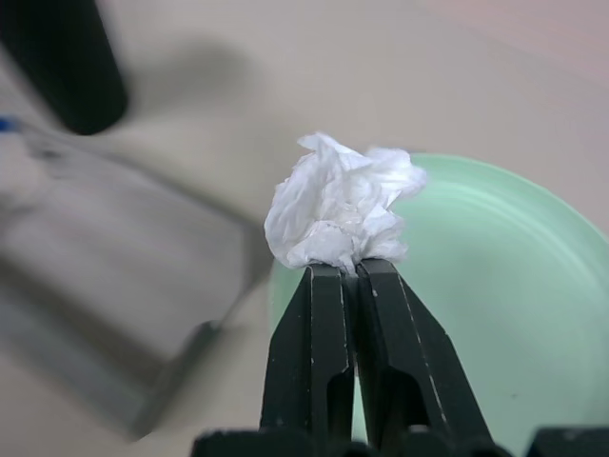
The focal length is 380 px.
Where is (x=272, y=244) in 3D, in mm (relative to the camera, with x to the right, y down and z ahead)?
(-8, 4, 102)

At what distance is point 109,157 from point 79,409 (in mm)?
161

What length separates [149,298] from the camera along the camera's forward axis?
20.7 cm

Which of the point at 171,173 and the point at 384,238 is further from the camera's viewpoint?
the point at 171,173

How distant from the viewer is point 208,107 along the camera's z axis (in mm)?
289

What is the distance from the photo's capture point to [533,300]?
22.0cm

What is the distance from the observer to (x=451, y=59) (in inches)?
13.40

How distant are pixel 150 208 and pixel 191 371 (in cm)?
10.6

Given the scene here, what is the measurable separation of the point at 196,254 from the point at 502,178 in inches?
7.87

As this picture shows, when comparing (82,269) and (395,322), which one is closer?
(395,322)

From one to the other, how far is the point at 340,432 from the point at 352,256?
0.139 ft

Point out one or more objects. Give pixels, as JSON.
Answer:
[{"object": "mint-green plate", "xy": [495, 286]}]

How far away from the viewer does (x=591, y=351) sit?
0.206 metres

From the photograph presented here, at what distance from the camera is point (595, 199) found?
0.875 ft

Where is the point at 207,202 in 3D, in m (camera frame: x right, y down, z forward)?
(-0.060, -0.018, 0.241)

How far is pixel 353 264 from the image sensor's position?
9.3 centimetres

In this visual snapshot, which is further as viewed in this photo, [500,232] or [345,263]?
[500,232]

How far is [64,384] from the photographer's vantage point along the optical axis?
7.00 inches
